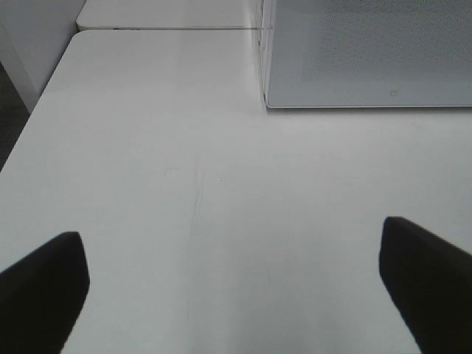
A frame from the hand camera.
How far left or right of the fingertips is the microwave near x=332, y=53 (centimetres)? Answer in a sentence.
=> The lateral move that lines the hand up with the microwave is 12.8 cm right.
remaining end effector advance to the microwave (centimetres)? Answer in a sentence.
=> The axial distance from the jaws to the microwave is 37.6 cm.
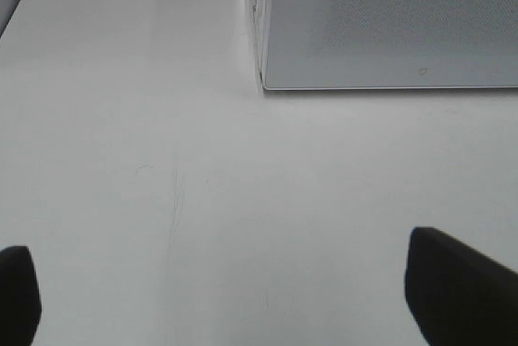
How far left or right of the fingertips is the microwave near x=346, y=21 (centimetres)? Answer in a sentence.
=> The lateral move that lines the hand up with the microwave is 12.9 cm right.
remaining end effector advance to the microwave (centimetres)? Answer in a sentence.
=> The axial distance from the jaws to the microwave is 37.7 cm.
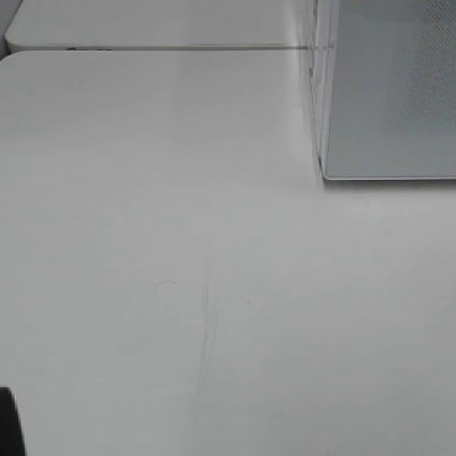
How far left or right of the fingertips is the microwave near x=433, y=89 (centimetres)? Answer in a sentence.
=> The lateral move that lines the hand up with the microwave is 12.9 cm right.
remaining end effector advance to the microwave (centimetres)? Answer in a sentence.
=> The axial distance from the jaws to the microwave is 37.7 cm.
